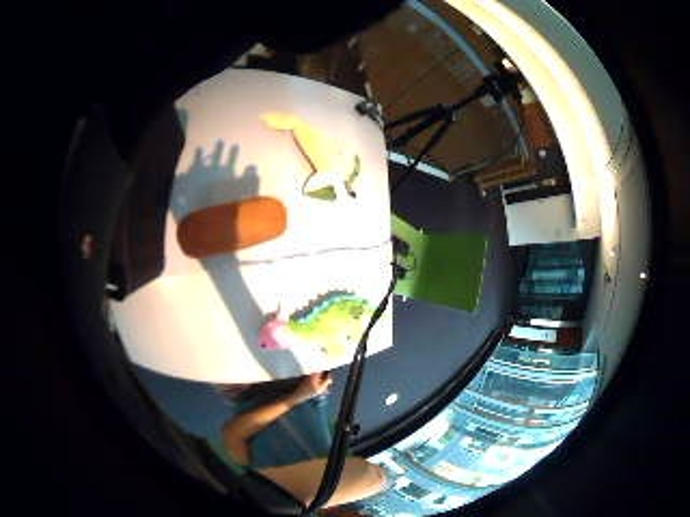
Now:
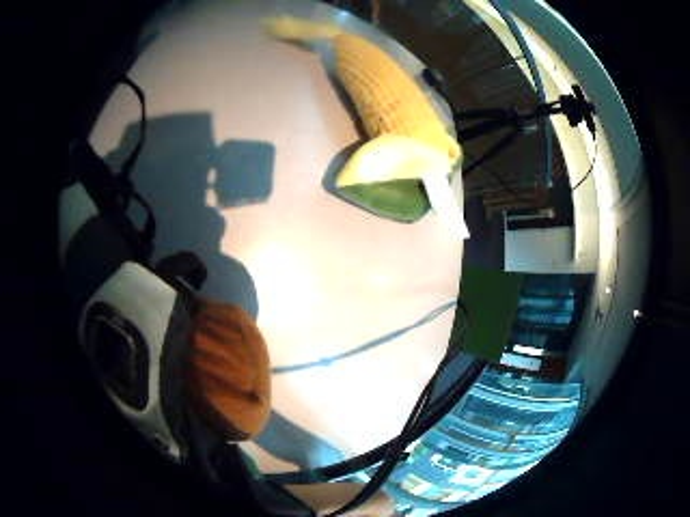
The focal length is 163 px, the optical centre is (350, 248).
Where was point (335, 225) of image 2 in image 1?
[301, 212]
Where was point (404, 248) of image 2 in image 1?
[336, 218]
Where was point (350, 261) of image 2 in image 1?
[309, 225]
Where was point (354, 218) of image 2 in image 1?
[309, 209]
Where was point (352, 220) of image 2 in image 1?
[308, 210]
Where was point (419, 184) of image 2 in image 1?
[330, 191]
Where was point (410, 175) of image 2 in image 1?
[325, 189]
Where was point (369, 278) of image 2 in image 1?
[319, 232]
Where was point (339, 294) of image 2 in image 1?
[306, 237]
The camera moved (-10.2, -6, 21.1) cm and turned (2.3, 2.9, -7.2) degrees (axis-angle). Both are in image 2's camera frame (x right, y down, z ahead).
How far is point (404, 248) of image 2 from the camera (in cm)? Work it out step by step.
In image 1: (336, 218)
Lens distortion: small
With the camera's turn undone = (336, 218) rotated by (-2.3, -2.9, 7.2) degrees = (331, 223)
Shift in x = 331 - 404 = -73 px
Pixels from centre = 331 - 350 = -19 px
Depth = (focal length * move right - pixels from centre * move ahead) / shift = (163 * (-10.2) - (-19) * 21.1) / (-73) = (-1662.6 - (-400.9)) / (-73) = -1261.7 / (-73) = 17.3 cm
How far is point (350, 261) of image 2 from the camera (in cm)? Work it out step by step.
In image 1: (309, 225)
Lens distortion: small
With the camera's turn undone = (309, 225) rotated by (-2.3, -2.9, 7.2) degrees = (303, 226)
Shift in x = 303 - 350 = -47 px
Pixels from centre = 303 - 350 = -47 px
Depth = (focal length * move right - pixels from centre * move ahead) / shift = (163 * (-10.2) - (-47) * 21.1) / (-47) = (-1662.6 - (-991.7)) / (-47) = -670.9 / (-47) = 14.3 cm
